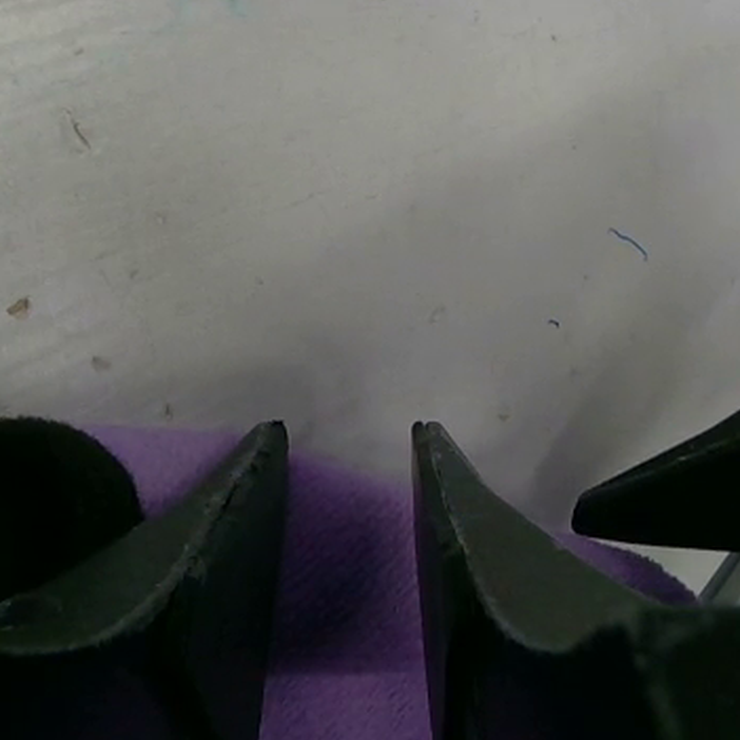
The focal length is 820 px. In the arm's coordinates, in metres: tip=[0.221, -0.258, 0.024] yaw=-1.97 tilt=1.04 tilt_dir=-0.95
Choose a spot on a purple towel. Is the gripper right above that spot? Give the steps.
Purple towel: at (346, 694)
Where the gripper would land: (287, 421)
Gap right in the image ≈ 0.006 m
Gap up in the image ≈ -0.054 m
Image right, in the arm's axes = (cos(yaw), sin(yaw)) = (cos(-1.97), sin(-1.97)) = (-0.389, -0.921)
Image up, in the arm's axes = (-sin(yaw), cos(yaw)) = (0.921, -0.389)
Move = gap right × image right + gap up × image up = 0.006 × (-0.389, -0.921) + (-0.054) × (0.921, -0.389) = (-0.052, 0.015) m
Goal = tip + move = (0.221, -0.258) + (-0.052, 0.015) = (0.169, -0.243) m
Length of the move = √((-0.052)² + 0.015²) = 0.054 m
Lined up (within 0.02 m)? 0.054 ≥ 0.02, so no
